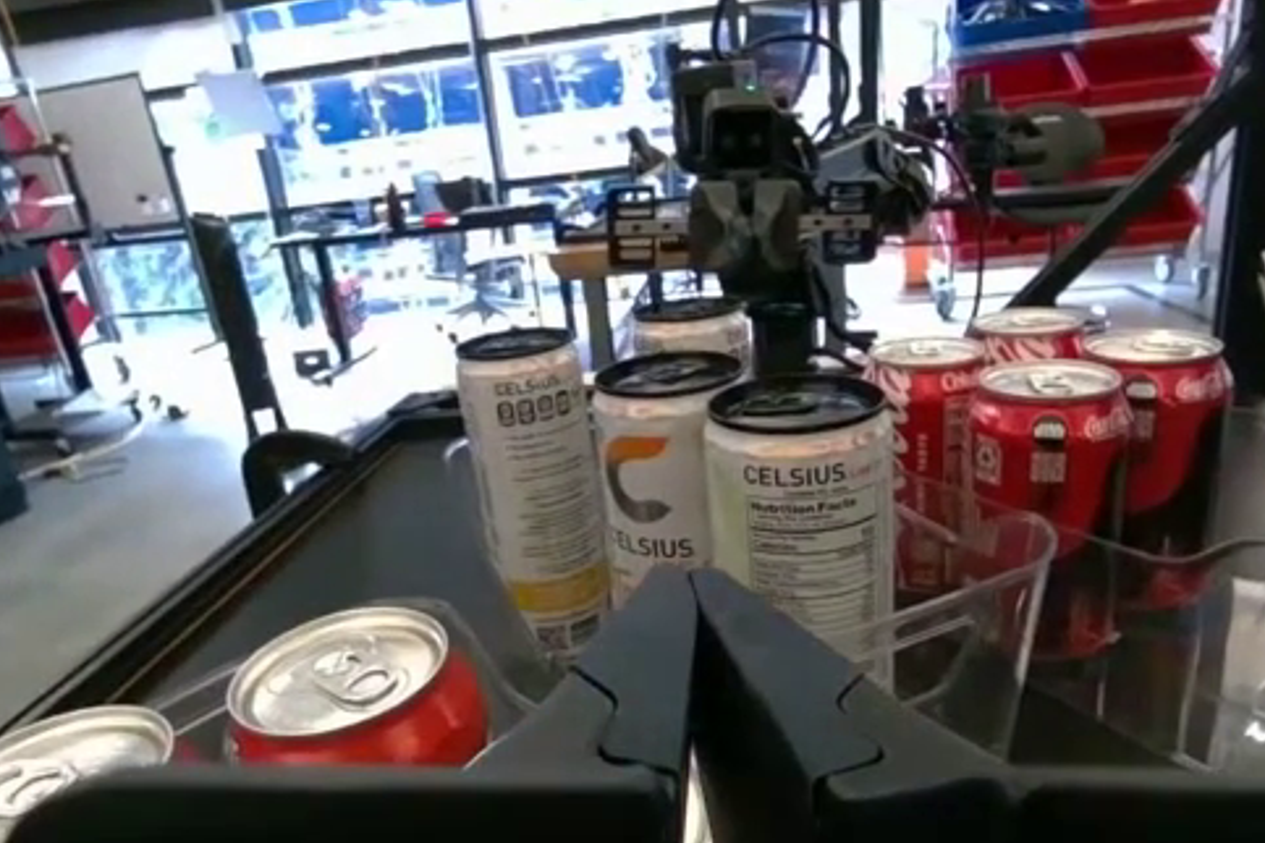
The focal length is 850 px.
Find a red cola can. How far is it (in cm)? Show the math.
Position in the image: (1048, 412)
Endpoints: (1050, 362), (1050, 661)
Apparent size = 661 - 362 = 299 px
Real size ≈ 13.3 cm
Depth = focal length · real size / apparent size = 850 · 13.3 / 299 = 37.8 cm
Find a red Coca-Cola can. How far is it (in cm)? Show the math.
Position in the image: (354, 692)
Endpoints: (231, 683), (480, 686)
Apparent size = √((480 - 231)² + (686 - 683)²) = 249 px
Real size ≈ 6.8 cm
Depth = focal length · real size / apparent size = 850 · 6.8 / 249 = 23.2 cm
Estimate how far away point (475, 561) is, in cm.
55.6
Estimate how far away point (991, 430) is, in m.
0.366
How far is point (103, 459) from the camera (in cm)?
370.4
